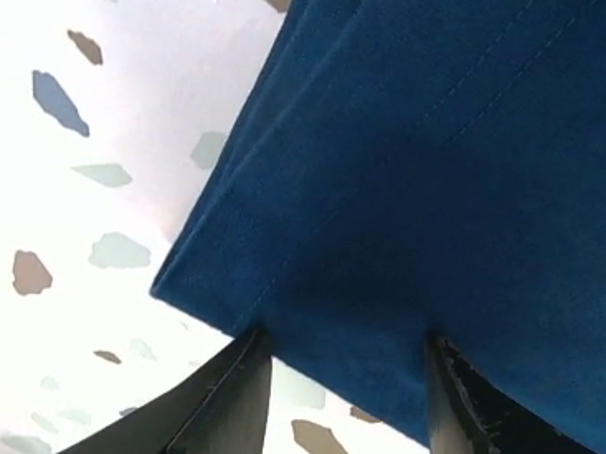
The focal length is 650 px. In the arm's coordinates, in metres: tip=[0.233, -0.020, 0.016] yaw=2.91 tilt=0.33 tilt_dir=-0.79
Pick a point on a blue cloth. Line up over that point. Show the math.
Blue cloth: pixel (570, 119)
Going straight down, the gripper lands at: (357, 317)
Offset right in the picture ~ 0.040 m
Offset up in the picture ~ 0.056 m
Picture right, in the arm's axes = (cos(yaw), sin(yaw)) = (cos(2.91), sin(2.91)) = (-0.973, 0.230)
Picture up, in the arm's axes = (-sin(yaw), cos(yaw)) = (-0.230, -0.973)
Move = offset right * picture right + offset up * picture up = 0.040 * (-0.973, 0.230) + 0.056 * (-0.230, -0.973) = (-0.052, -0.045) m
New position = tip + move = (0.233, -0.020) + (-0.052, -0.045) = (0.181, -0.065) m
Length of the move = sqrt((-0.052)**2 + (-0.045)**2) = 0.069 m
Lined up already (within 0.02 m)? 0.069 >= 0.02, so no
